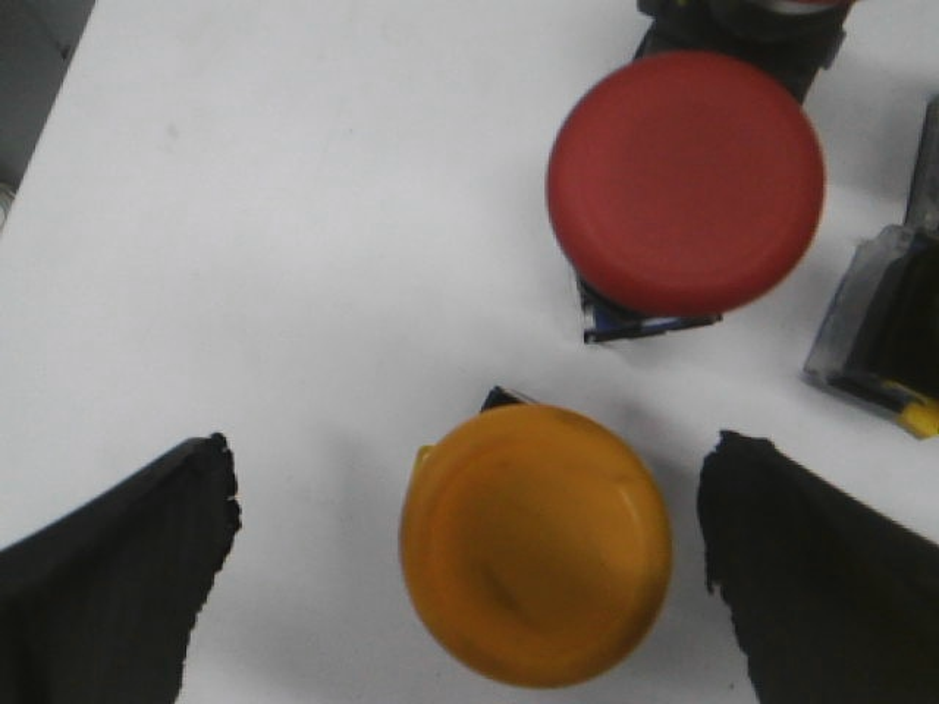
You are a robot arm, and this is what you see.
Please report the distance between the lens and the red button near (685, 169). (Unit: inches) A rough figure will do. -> approximately 4 in
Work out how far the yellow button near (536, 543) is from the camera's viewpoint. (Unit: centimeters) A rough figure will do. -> approximately 10 cm
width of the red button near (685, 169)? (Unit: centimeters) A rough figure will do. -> approximately 4 cm
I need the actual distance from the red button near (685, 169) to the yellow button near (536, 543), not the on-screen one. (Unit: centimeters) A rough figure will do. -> approximately 6 cm
